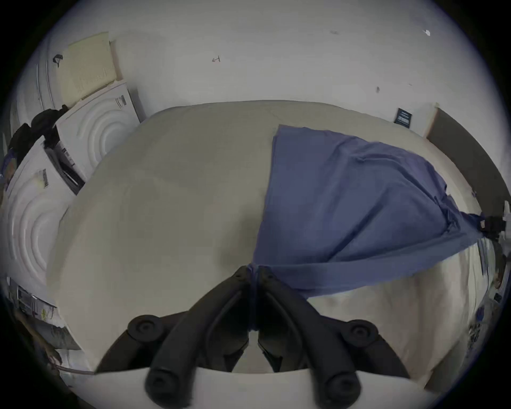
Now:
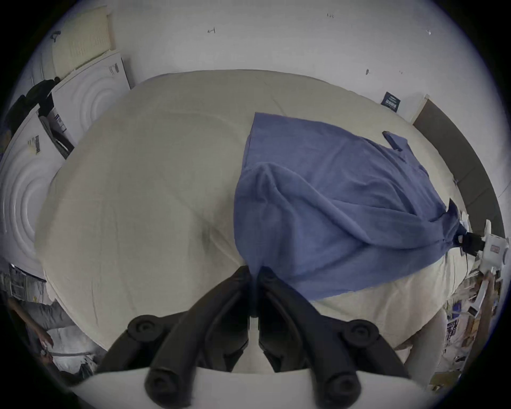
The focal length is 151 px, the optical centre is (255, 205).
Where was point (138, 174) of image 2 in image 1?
[144, 244]
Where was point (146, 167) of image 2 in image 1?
[152, 236]
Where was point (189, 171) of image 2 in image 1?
[199, 251]
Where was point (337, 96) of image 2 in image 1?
[353, 123]
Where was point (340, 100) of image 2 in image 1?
[357, 128]
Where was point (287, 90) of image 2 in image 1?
[302, 123]
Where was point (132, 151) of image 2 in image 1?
[137, 211]
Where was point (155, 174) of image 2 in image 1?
[162, 249]
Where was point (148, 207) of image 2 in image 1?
[159, 289]
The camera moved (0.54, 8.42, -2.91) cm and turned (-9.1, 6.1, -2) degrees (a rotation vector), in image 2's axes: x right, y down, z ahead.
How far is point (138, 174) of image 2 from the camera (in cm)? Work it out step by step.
Match in image 1: (144, 244)
Lens distortion: too large to triangulate
Depth by eye ≈ 21.8 cm
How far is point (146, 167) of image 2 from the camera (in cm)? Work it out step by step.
Match in image 1: (152, 236)
Lens distortion: too large to triangulate
Depth by eye ≈ 22.6 cm
